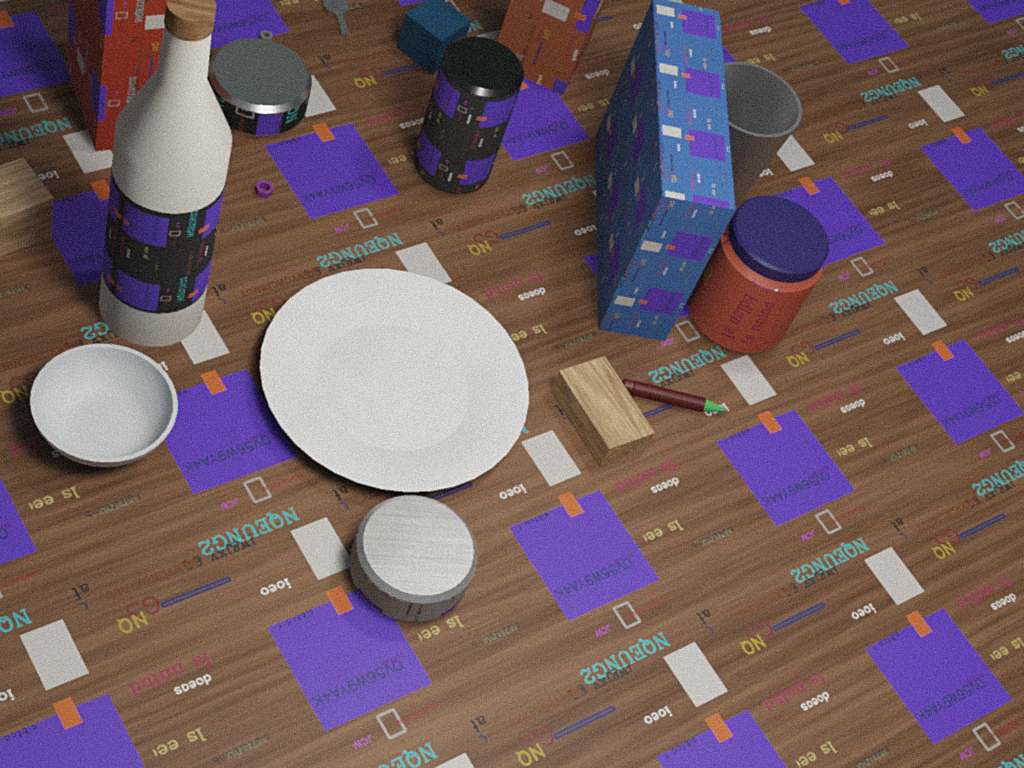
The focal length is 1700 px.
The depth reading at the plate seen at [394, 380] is 1.3m.
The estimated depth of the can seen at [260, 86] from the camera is 1.4m.
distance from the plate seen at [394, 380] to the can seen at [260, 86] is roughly 0.3m
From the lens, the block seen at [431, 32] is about 1.5m away.
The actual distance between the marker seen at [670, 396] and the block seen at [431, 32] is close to 0.4m.
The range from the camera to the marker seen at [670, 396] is 1.3m.
